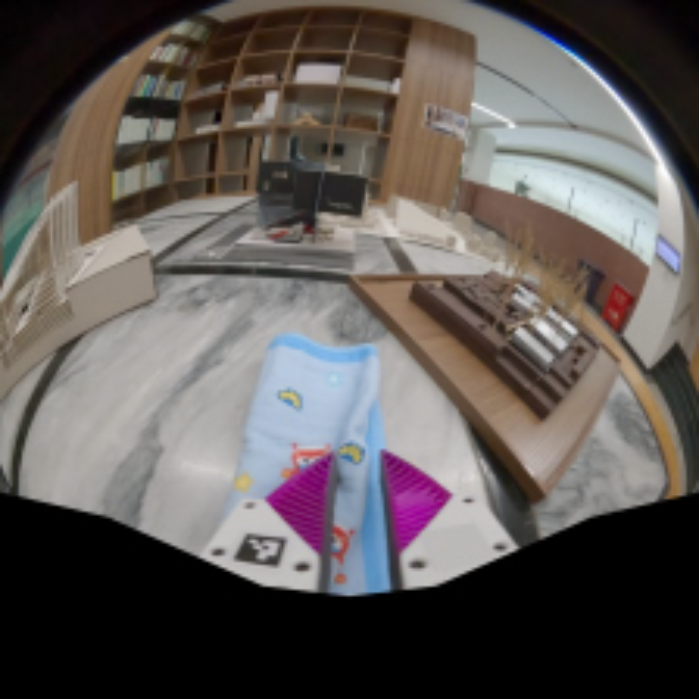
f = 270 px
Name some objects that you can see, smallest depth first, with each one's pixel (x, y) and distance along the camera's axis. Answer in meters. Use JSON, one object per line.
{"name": "wooden tray", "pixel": [535, 450], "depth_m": 0.228}
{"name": "light blue towel", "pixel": [310, 400], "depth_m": 0.245}

